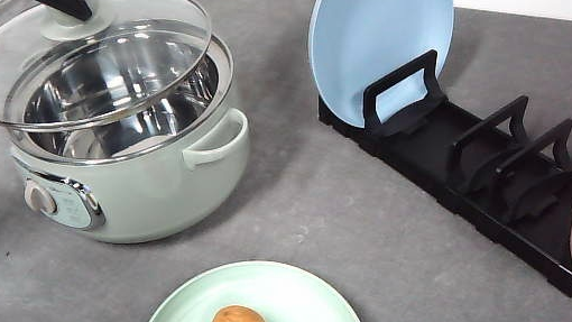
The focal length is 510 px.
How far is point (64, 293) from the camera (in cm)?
52.8
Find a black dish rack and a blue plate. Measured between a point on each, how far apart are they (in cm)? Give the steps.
Black dish rack: at (413, 143), depth ≈ 58.1 cm
Blue plate: at (383, 11), depth ≈ 57.0 cm
Difference in the image plane ≈ 15.0 cm
Depth difference = 58.1 - 57.0 = 1.1 cm
Straight-line distance = √(difference in the image plane² + depth difference²) = √(15.0² + 1.1²) = 15.0 cm
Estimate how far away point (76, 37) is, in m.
0.488
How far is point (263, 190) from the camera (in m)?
0.582
